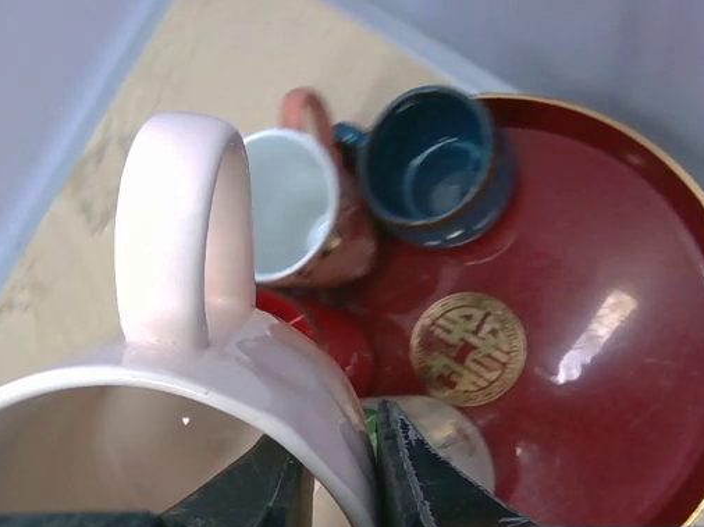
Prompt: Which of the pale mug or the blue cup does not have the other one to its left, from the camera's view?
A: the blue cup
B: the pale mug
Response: B

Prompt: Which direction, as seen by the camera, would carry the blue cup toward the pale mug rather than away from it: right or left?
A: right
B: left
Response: B

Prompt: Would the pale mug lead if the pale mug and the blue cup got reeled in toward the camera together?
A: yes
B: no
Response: A

